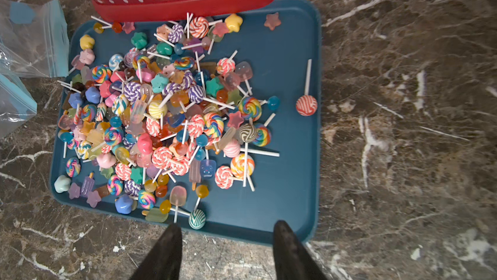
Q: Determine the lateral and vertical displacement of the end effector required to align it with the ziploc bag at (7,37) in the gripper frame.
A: left 31.2 centimetres; up 6.1 centimetres
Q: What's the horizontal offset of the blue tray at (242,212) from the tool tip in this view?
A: right 1.7 centimetres
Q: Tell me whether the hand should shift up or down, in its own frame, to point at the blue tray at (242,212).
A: down
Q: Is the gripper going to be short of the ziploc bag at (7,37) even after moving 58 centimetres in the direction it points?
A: no
